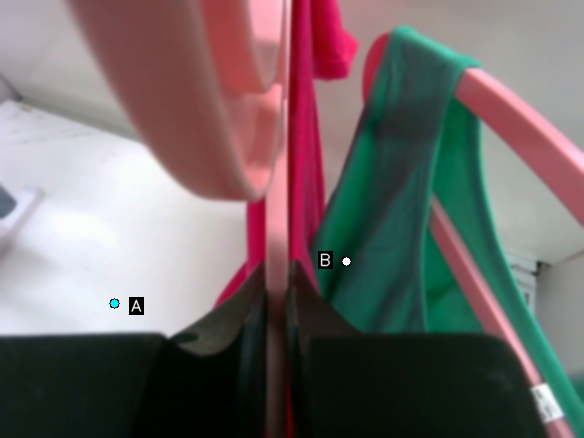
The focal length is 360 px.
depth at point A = 23.2 inches
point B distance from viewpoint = 13.6 inches
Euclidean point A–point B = 17.1 inches
